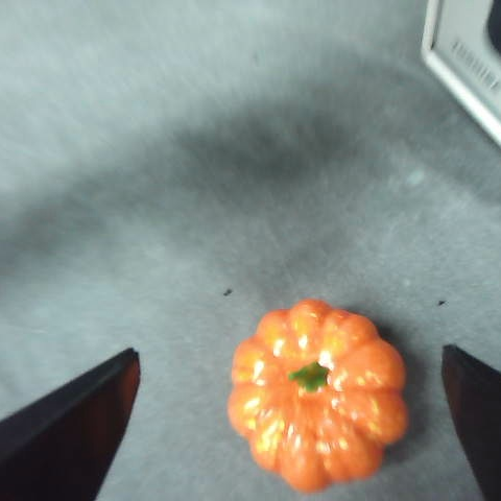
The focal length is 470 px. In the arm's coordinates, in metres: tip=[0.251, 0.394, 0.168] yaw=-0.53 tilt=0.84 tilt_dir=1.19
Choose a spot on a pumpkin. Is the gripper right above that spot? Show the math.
Pumpkin: at (317, 390)
Going straight down, the gripper lands at: (323, 407)
Gap right in the image ≈ -0.002 m
Gap up in the image ≈ 0.007 m
Image right, in the arm's axes = (cos(yaw), sin(yaw)) = (cos(-0.53), sin(-0.53)) = (0.863, -0.506)
Image up, in the arm's axes = (-sin(yaw), cos(yaw)) = (0.506, 0.863)
Move = gap right × image right + gap up × image up = -0.002 × (0.863, -0.506) + 0.007 × (0.506, 0.863) = (0.002, 0.007) m
Target = tip + move = (0.251, 0.394) + (0.002, 0.007) = (0.253, 0.401) m
Length of the move = √(0.002² + 0.007²) = 0.007 m
Lined up (within 0.02 m)? 0.007 < 0.02, so yes
